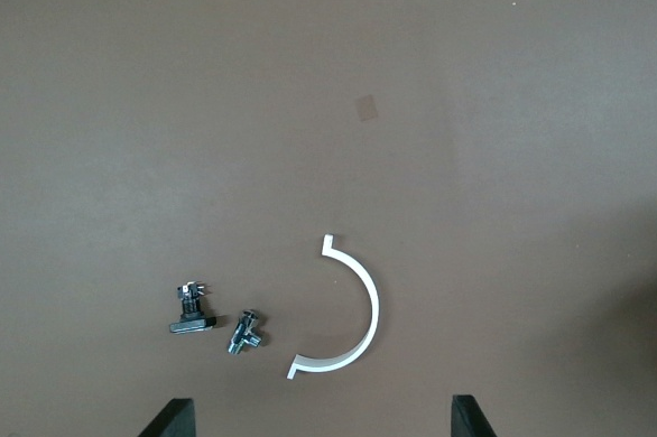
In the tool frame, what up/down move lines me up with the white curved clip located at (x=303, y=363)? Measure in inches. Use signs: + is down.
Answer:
5
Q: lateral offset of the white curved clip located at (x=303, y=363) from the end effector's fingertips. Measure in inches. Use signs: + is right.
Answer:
-2
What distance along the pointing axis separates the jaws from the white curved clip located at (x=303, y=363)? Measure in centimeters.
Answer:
40
